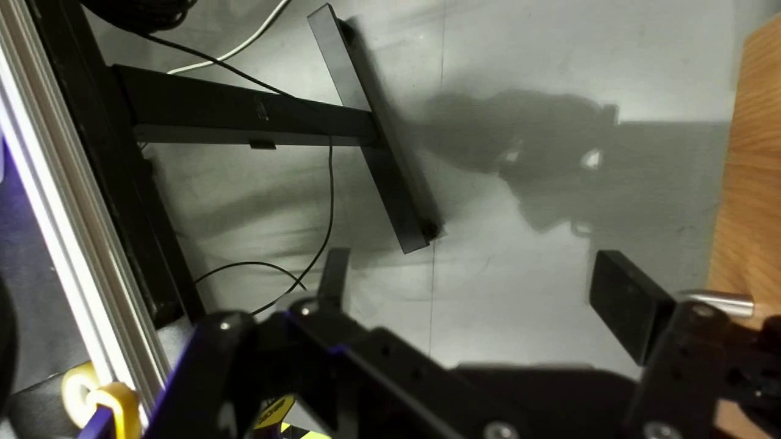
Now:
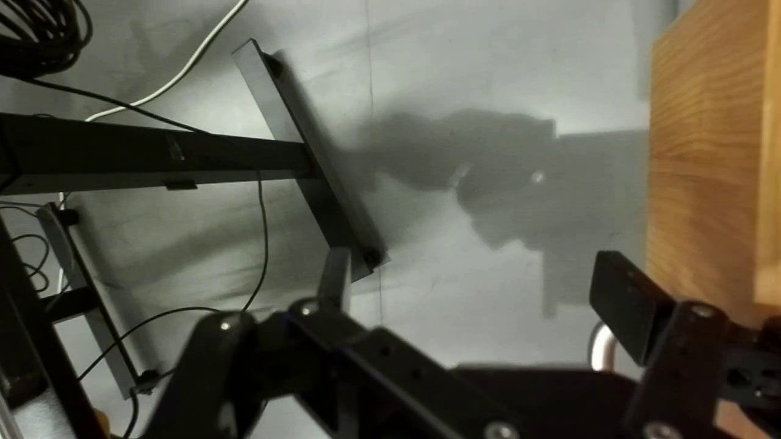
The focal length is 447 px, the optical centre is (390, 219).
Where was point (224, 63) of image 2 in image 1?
[296, 26]
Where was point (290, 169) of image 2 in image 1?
[356, 137]
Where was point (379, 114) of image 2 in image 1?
[448, 87]
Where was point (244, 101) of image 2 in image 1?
[314, 66]
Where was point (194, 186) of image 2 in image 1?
[273, 147]
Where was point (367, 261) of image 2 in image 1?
[424, 233]
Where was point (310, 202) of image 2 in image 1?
[372, 171]
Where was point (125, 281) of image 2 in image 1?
[191, 231]
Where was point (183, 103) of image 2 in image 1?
[255, 63]
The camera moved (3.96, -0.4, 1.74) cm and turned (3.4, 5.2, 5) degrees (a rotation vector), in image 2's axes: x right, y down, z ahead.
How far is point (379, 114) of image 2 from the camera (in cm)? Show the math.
Same point in image 1: (448, 87)
Lens distortion: small
Corrected for the turn = (448, 87) rotated by (-3.4, -5.2, -5) degrees = (396, 113)
Parallax in x = 396 − 379 = 17 px
Pixels from centre = 396 − 390 = 6 px
Depth = (focal length × move right − pixels from centre × move ahead) ÷ parallax = (447 × 3.96 − 6 × 1.74) ÷ 17 = (1770.12 − 10.44) ÷ 17 = 1759.68 ÷ 17 = 103.5 cm
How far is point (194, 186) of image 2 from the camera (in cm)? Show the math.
Same point in image 1: (273, 147)
Lens distortion: small
Corrected for the turn = (273, 147) rotated by (-3.4, -5.2, -5) degrees = (225, 185)
Parallax in x = 225 − 194 = 31 px
Pixels from centre = 225 − 390 = -165 px
Depth = (focal length × move right − pixels from centre × move ahead) ÷ parallax = (447 × 3.96 − (-165) × 1.74) ÷ 31 = (1770.12 − (-287.1)) ÷ 31 = 2057.22 ÷ 31 = 66.4 cm
